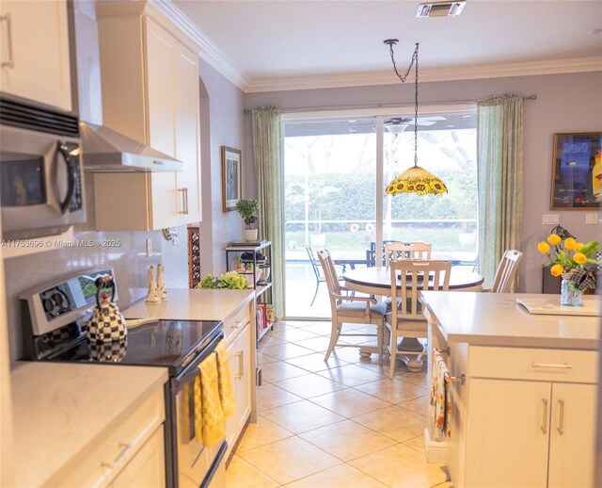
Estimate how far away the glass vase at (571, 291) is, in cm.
242.6
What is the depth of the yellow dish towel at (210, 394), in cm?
201.6
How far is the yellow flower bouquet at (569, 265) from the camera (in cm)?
238.9
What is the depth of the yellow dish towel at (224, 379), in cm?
223.6
